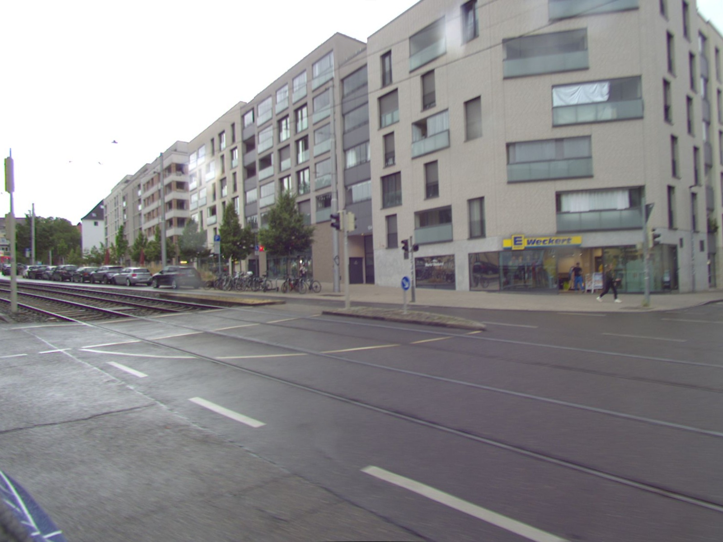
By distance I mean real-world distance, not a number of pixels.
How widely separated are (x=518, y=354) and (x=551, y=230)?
18.4m

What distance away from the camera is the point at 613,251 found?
23.7 m

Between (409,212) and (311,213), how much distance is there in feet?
42.9

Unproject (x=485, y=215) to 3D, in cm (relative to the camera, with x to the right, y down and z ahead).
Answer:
(724, -317, 2607)

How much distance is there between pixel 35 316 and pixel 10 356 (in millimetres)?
9589

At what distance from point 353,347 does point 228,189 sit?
50.6 meters

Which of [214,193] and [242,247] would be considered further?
[214,193]

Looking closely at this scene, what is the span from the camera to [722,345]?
351 inches

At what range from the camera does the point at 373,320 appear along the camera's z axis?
42.2 feet

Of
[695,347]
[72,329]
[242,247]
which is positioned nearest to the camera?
[695,347]

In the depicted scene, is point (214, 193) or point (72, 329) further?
point (214, 193)

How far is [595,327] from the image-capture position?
472 inches

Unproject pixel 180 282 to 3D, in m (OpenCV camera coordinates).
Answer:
(-12.55, 0.75, 31.60)

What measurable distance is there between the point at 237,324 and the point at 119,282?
28.5 m

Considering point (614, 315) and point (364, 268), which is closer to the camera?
point (614, 315)

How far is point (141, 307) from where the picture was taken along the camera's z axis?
836 inches

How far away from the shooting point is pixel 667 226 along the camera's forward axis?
76.7ft

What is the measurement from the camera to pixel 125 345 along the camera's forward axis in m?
10.2

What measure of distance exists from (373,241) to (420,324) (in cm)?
2732

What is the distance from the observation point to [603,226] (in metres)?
23.8

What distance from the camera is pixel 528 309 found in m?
18.6

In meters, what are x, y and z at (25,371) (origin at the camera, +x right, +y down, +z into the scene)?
(-5.55, 1.61, 7.61)

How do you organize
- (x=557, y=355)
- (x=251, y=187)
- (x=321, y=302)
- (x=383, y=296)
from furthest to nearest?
(x=251, y=187)
(x=383, y=296)
(x=321, y=302)
(x=557, y=355)
